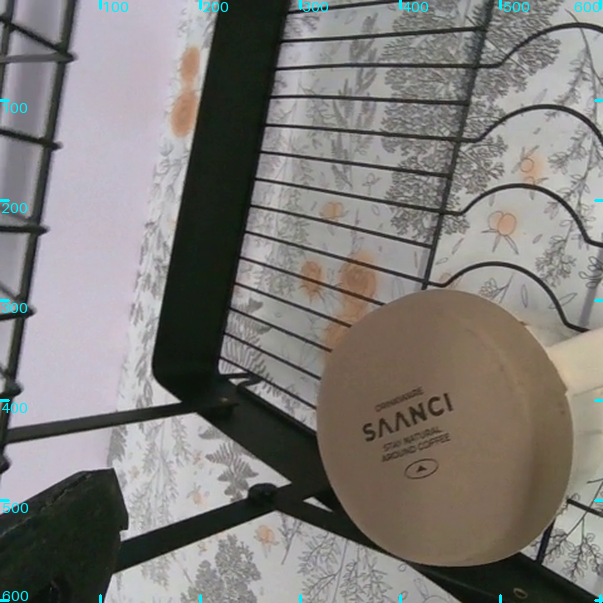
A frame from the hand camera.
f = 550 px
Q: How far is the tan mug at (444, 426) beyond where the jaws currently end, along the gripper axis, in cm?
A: 7 cm in the pointing direction.
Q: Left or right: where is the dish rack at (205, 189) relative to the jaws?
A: Left, as far as I can tell.
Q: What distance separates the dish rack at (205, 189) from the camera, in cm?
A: 34 cm, roughly.
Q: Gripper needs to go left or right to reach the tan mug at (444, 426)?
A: The answer is right.
